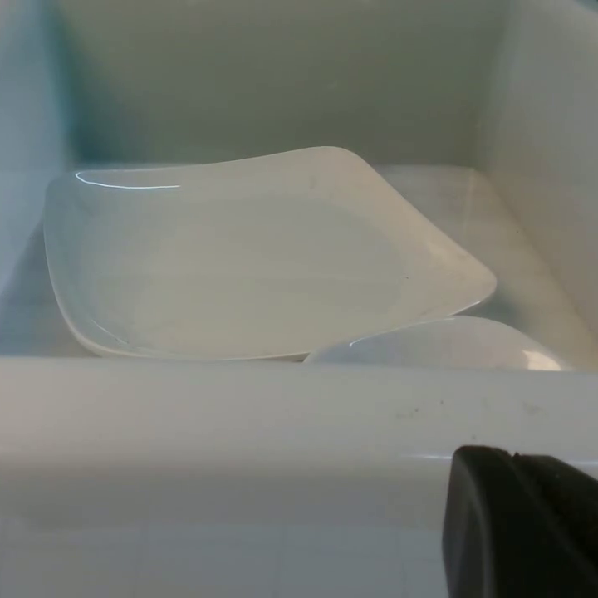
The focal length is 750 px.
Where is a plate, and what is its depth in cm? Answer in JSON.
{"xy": [256, 258], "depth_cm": 46.2}
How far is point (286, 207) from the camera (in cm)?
52.2
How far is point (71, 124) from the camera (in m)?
0.558
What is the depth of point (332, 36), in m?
0.539
